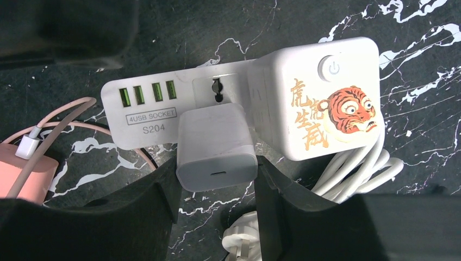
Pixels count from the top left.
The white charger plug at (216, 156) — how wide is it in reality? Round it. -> ~4 centimeters
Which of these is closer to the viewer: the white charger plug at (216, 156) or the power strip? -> The white charger plug
